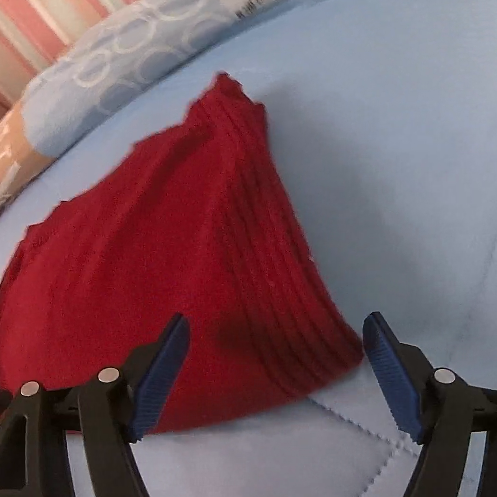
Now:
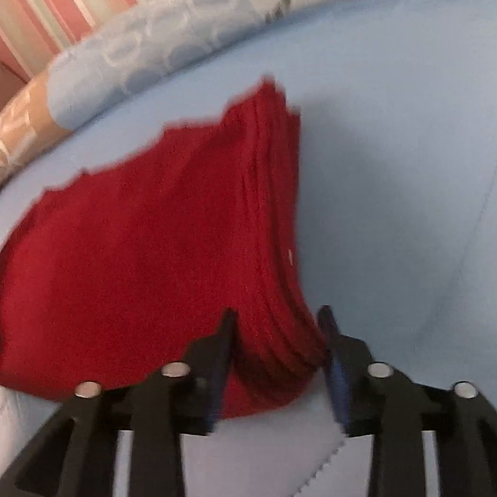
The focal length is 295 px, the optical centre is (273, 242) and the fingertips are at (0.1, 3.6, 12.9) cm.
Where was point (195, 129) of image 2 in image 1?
[161, 138]
